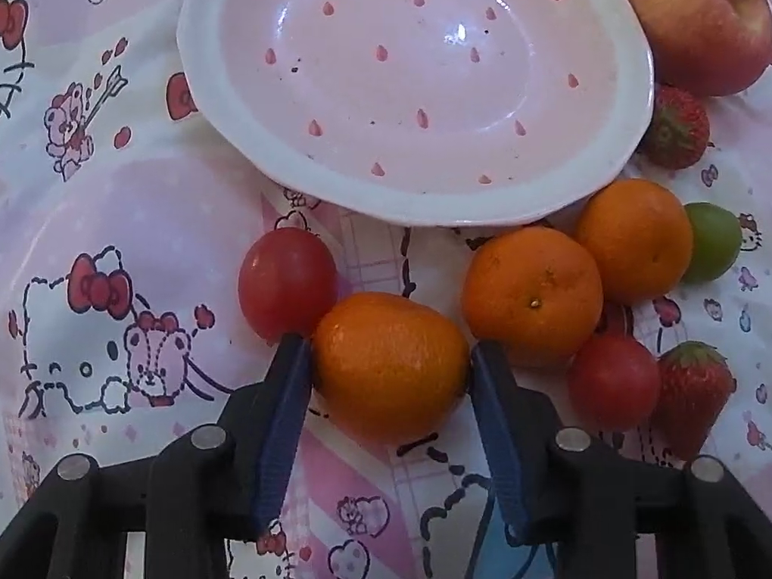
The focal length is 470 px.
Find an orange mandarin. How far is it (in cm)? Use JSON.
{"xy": [390, 364], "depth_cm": 10.5}
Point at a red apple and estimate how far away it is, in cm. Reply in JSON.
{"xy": [701, 16], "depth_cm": 15.1}
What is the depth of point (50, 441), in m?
0.108
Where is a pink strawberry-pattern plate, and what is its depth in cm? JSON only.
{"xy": [629, 50], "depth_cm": 17.6}
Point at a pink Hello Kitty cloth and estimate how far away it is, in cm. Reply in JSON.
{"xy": [8, 201], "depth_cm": 13.9}
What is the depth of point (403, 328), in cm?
11.1
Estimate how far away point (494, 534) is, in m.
0.110
